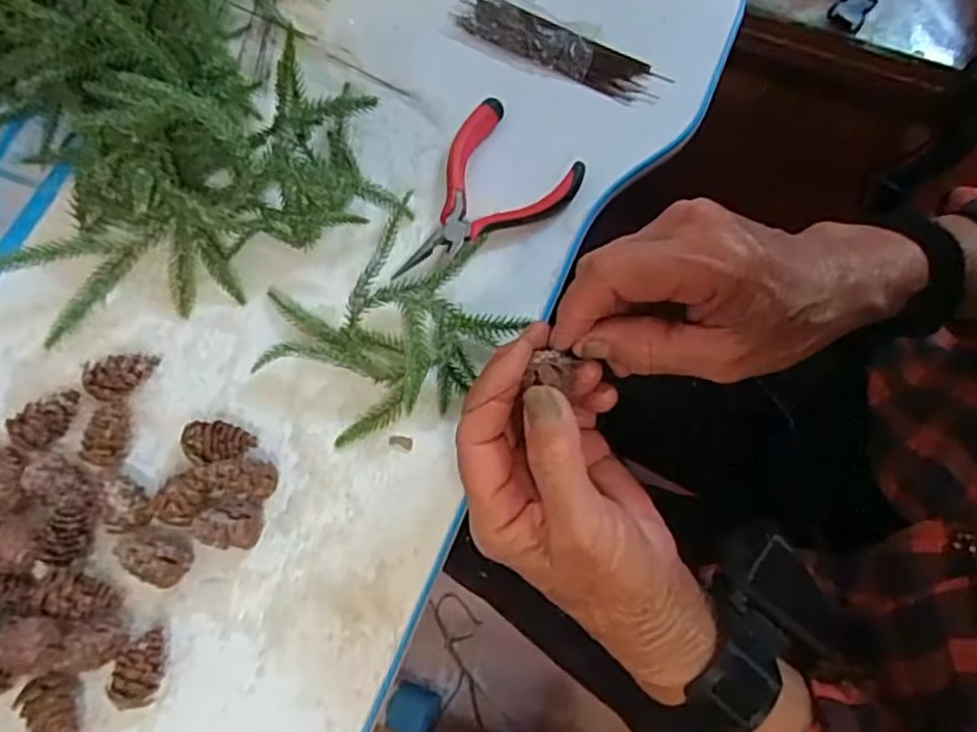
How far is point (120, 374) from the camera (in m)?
0.380
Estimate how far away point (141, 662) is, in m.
0.338
